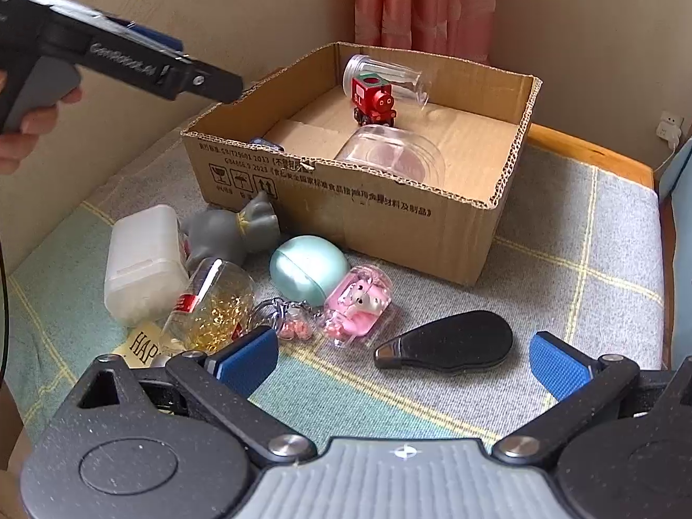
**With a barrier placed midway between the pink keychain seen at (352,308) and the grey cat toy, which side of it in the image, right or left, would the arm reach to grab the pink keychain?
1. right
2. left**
1. right

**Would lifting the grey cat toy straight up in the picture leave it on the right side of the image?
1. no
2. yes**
1. no

